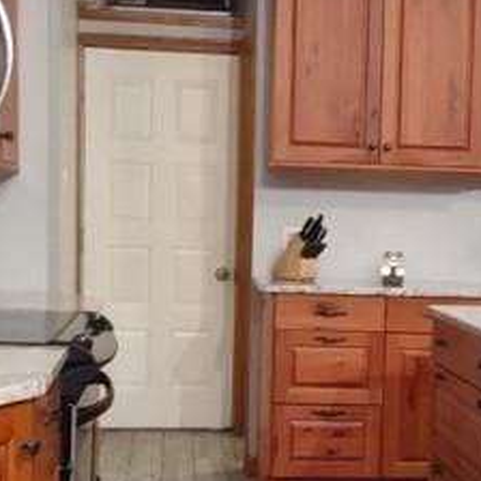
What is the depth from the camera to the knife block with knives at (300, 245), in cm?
512.5
